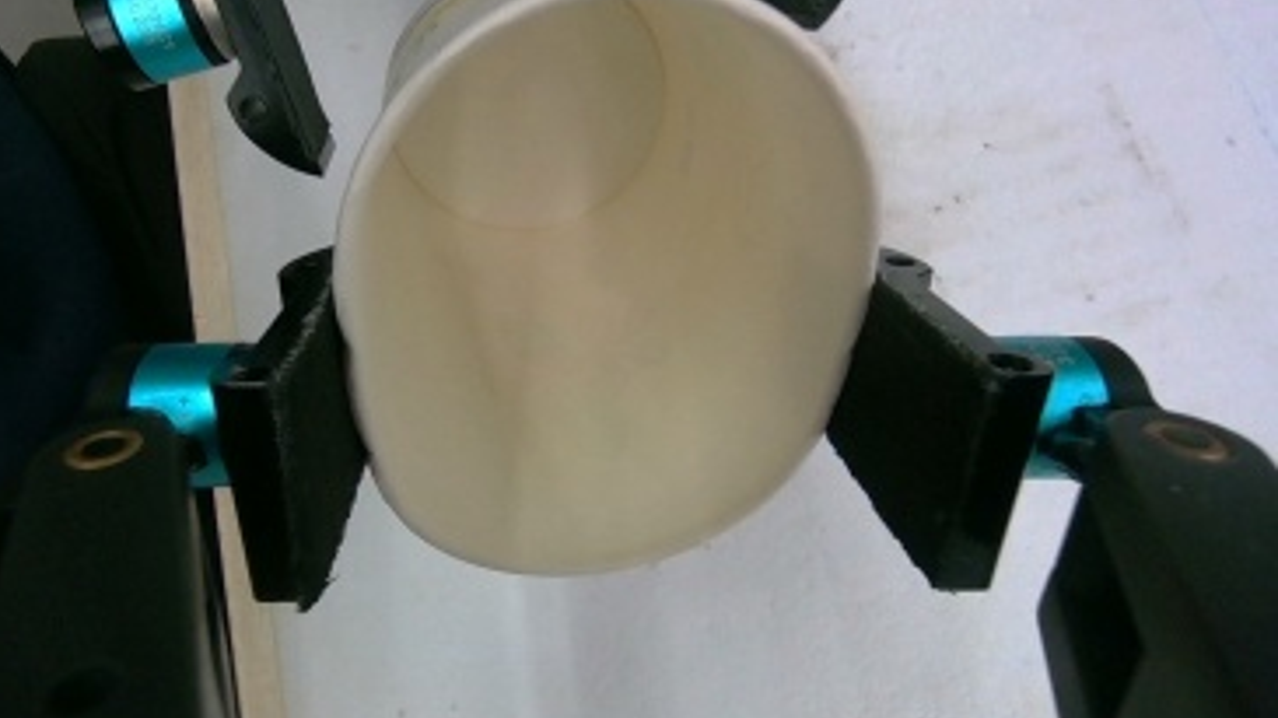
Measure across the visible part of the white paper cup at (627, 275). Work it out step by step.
Actual size ~ 6.0 cm
Edges: (337, 249), (863, 297)
Apparent size = sqrt((863 - 337)**2 + (297 - 249)**2) = 528 px
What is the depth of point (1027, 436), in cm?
7.1
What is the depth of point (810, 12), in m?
0.11
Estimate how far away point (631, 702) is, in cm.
18.5
